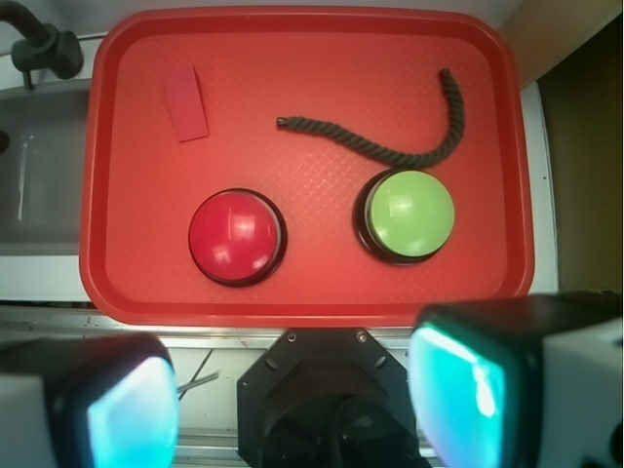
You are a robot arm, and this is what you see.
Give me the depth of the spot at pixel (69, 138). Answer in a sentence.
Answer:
The image puts the spot at pixel (69, 138) at a depth of 0.309 meters.
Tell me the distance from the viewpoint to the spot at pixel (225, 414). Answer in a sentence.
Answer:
The distance between the lens and the spot at pixel (225, 414) is 0.291 meters.
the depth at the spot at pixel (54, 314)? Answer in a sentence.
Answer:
The camera is separated from the spot at pixel (54, 314) by 0.295 meters.
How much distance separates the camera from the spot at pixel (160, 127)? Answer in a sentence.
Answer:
From where the picture was taken, the spot at pixel (160, 127) is about 0.304 meters away.
